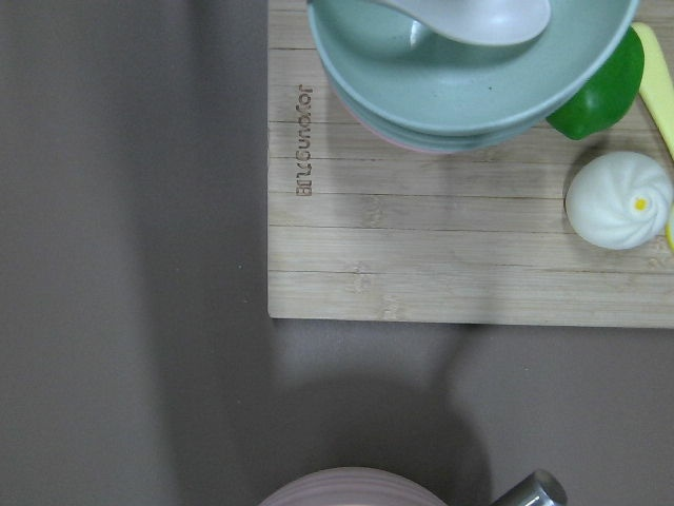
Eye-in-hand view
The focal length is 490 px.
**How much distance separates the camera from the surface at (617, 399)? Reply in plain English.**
The surface at (617, 399) has a depth from the camera of 35.3 centimeters.

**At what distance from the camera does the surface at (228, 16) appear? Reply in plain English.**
From the lens, the surface at (228, 16) is about 32.0 centimeters away.

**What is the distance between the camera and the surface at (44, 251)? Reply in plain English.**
Along the camera's viewing axis, the surface at (44, 251) is 34.9 centimeters out.

